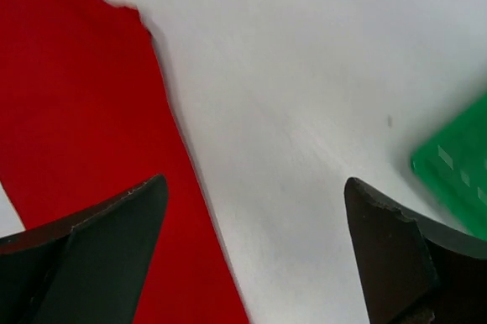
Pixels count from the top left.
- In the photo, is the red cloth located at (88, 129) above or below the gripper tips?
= above
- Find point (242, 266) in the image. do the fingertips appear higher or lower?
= higher
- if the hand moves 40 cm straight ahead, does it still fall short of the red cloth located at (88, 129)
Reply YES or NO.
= NO
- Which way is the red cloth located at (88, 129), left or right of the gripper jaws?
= left
